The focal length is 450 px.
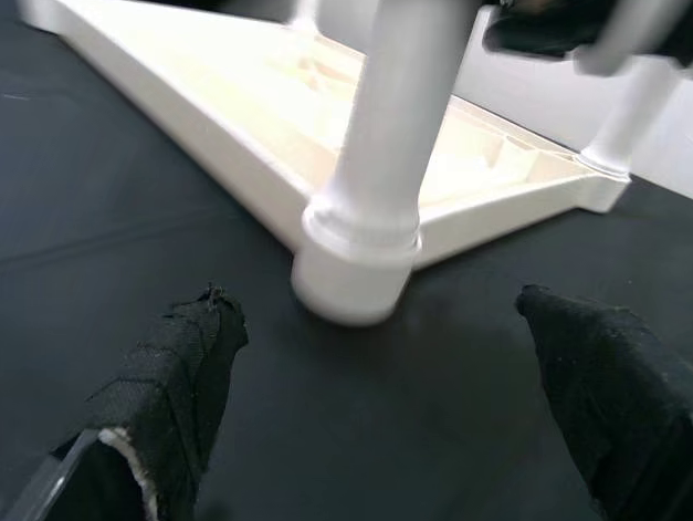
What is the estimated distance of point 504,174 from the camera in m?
0.354

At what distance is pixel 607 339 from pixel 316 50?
50.1cm

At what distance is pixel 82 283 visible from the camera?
15.9cm

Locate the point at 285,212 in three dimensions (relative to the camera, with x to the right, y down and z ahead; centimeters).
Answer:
(-2.7, -2.1, 19.8)

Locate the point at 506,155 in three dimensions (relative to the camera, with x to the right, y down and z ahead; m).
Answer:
(0.126, -0.083, 0.349)

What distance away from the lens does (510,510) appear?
0.127 meters

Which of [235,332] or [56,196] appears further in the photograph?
[56,196]

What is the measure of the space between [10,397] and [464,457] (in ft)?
0.426

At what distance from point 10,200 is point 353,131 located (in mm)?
148

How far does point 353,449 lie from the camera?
0.132 metres

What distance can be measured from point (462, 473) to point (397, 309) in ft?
0.233

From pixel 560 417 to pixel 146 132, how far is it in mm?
281

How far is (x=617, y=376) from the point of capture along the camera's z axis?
2.70 inches

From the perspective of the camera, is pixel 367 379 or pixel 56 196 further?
pixel 56 196

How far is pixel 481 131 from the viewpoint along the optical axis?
350mm

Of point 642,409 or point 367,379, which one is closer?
point 642,409

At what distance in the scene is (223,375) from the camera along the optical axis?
0.086m

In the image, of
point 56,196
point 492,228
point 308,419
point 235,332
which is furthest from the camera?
point 492,228

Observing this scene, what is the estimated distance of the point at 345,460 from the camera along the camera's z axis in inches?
5.08

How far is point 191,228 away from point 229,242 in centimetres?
1.9

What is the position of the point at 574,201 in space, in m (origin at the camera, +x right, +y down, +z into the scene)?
(0.177, -0.046, 0.345)

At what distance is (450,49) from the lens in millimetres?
130

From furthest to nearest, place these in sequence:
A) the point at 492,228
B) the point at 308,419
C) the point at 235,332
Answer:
the point at 492,228
the point at 308,419
the point at 235,332
